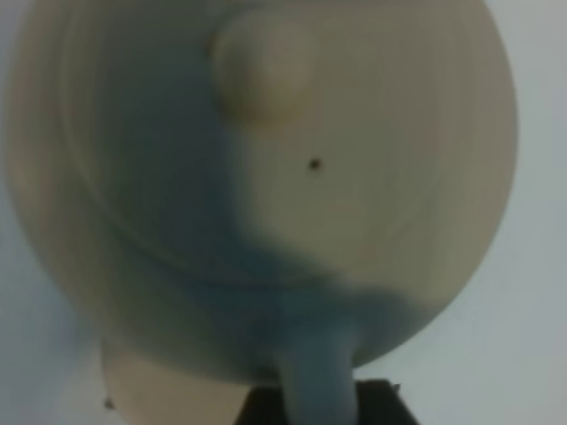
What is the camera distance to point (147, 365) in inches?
9.42

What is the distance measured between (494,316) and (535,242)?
4.4 cm

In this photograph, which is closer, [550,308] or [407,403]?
[407,403]

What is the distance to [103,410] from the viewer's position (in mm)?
240

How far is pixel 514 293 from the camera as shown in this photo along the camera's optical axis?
1.297ft

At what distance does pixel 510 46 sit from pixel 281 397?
25.4 cm

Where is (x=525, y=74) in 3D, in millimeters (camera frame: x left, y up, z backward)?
(-107, 61, -336)

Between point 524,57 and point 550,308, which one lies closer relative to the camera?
point 524,57

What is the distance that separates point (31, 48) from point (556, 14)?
9.56 inches

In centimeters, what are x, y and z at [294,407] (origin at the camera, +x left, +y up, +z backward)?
(-0.2, -2.7, -10.4)

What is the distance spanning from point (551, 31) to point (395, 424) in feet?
0.931

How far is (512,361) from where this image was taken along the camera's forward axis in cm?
41.7

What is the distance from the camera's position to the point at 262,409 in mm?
105

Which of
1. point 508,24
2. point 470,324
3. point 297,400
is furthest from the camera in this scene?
point 470,324

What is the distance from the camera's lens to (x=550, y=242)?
15.88 inches

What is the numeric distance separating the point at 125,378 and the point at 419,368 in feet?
0.548

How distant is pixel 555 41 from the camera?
344mm

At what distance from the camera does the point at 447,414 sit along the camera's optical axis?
390 millimetres

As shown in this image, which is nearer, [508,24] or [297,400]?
[297,400]

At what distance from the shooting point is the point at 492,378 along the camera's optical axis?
0.409 meters

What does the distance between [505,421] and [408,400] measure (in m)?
0.108

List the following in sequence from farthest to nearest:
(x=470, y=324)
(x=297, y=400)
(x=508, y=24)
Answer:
(x=470, y=324)
(x=508, y=24)
(x=297, y=400)

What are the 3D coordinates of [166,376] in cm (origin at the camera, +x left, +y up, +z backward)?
(3.8, -5.3, -24.5)
